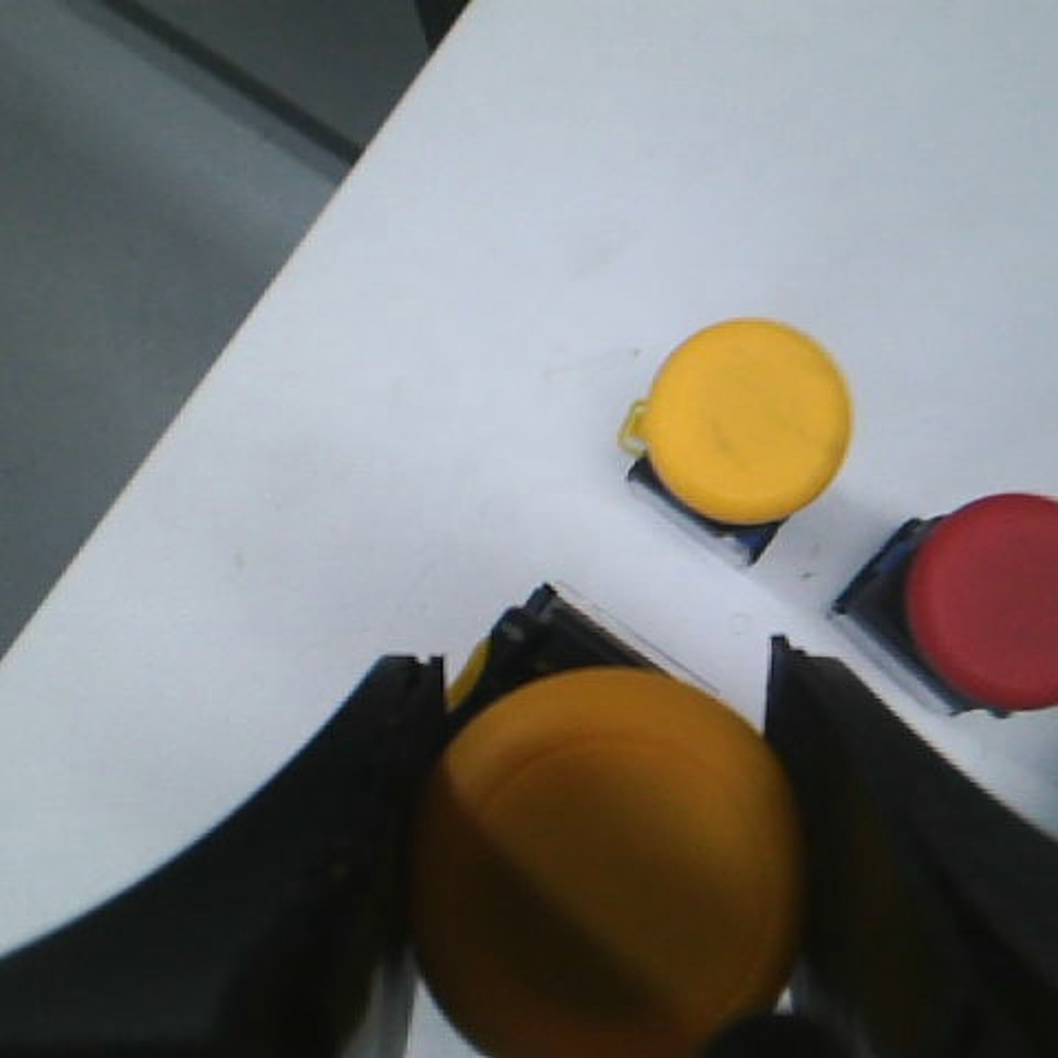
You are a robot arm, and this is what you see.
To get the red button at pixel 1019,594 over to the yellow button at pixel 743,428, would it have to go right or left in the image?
left
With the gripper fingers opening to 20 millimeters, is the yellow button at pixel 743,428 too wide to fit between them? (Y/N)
Y
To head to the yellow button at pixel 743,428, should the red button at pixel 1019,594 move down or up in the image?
up
